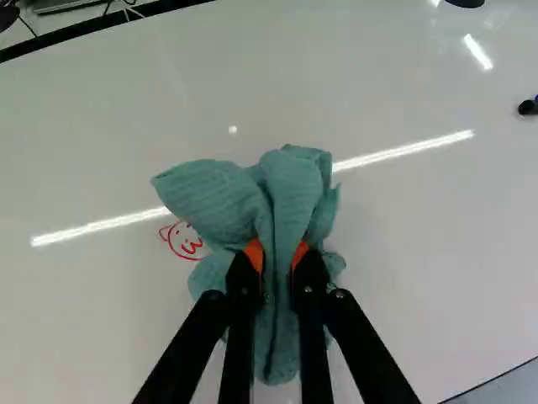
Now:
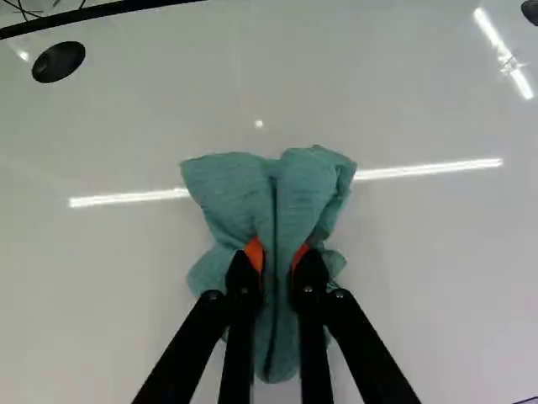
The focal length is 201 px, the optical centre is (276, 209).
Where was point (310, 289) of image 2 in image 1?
on the gripper
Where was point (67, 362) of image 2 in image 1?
out of view
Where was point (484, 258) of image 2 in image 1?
[401, 260]
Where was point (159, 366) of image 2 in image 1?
on the gripper
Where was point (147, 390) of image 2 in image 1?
on the gripper
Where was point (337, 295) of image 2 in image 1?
on the gripper
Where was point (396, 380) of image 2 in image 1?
on the gripper
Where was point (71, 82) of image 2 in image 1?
out of view
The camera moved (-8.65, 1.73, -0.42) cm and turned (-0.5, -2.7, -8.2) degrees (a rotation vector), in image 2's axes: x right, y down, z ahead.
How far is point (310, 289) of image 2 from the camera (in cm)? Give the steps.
Match in image 1: it moves with the camera, so can't triangulate
Depth by eye ≈ 12.6 cm
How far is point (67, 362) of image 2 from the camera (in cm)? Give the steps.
Match in image 1: out of view, so can't triangulate
Depth by eye ≈ 18.1 cm
